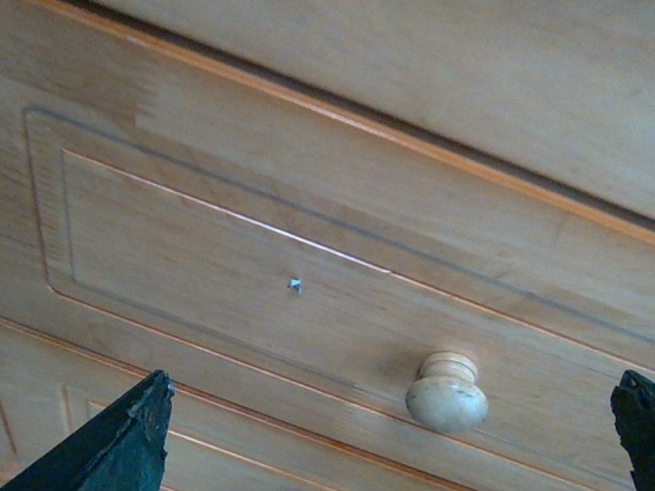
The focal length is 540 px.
**Question:** For the next grasp on the drawer @ (x=246, y=474), shift left or shift right?
[A] left [B] right
**Answer:** A

**Question:** What is the projected distance from the fingertips to the drawer @ (x=246, y=474) along the approach direction?
[A] 8.6 inches [B] 4.3 inches [C] 17.0 inches
**Answer:** B

